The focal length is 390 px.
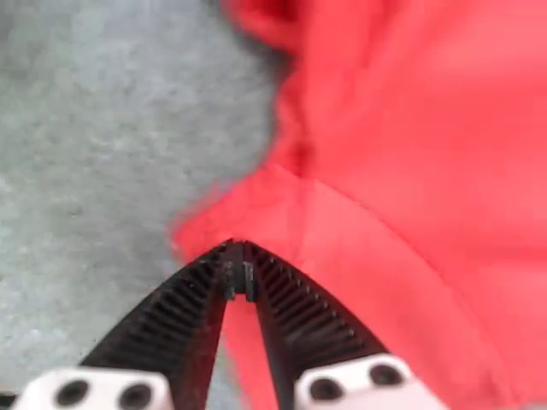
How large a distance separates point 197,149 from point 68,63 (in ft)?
0.146

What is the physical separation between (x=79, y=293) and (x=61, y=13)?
0.316 ft

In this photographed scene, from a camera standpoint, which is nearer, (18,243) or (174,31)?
(174,31)

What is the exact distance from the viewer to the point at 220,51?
114mm

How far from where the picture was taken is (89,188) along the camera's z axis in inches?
5.11

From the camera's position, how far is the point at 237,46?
4.46 inches

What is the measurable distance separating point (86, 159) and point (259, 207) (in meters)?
0.058

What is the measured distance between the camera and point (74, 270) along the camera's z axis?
5.62 inches

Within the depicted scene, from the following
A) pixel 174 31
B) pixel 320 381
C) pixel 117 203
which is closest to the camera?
pixel 320 381

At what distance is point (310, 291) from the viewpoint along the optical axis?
10.4 centimetres

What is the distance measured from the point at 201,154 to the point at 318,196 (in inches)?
1.60

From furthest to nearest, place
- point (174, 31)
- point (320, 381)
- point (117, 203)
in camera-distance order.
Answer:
point (117, 203) > point (174, 31) > point (320, 381)

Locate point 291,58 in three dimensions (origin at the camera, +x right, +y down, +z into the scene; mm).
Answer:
(7, -42, 115)

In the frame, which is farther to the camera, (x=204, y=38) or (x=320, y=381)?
(x=204, y=38)

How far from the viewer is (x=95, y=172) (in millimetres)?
128

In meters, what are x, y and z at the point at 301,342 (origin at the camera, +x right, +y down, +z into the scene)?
(0.007, 0.032, 0.087)

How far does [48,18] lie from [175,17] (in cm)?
3.6

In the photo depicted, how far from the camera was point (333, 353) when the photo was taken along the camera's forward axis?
8.4 cm

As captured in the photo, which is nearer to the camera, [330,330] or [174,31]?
[330,330]

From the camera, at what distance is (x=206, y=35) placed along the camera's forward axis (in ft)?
0.368

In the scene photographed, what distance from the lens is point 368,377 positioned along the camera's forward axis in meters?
0.074

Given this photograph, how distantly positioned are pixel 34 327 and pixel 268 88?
0.130m

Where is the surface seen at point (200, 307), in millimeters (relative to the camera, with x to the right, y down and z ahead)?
(-17, 27, 98)
